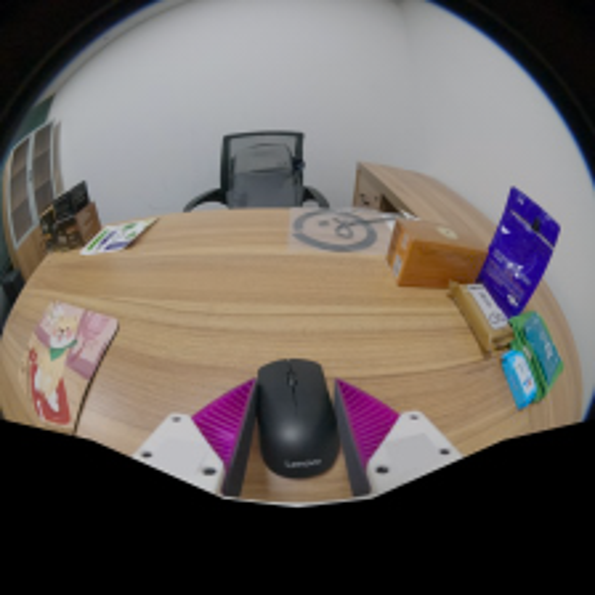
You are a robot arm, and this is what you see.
Estimate how far from the lens the surface at column 240, row 282 is. [cm] -> I'd estimate 29.8 centimetres.
Based on this photo, what's the distance between the surface at column 365, row 187 and the surface at column 240, row 282? [cm] -> That's roughly 90.9 centimetres.
Kindly provide the distance between the surface at column 378, row 112 and the surface at column 444, row 421. [cm] -> Just about 164.8 centimetres.
How far is the surface at column 378, row 112 from where the picture was taken? [cm] -> I'd say 107.8 centimetres.
I'd like the distance from the camera to the surface at column 421, row 120. [cm] -> The depth is 98.7 centimetres.
Would you say the surface at column 365, row 187 lies more than 200 centimetres from where the camera is? -> No.
For the surface at column 444, row 421 and the surface at column 373, row 431, which is farther from the camera? -> The surface at column 444, row 421 is further away.
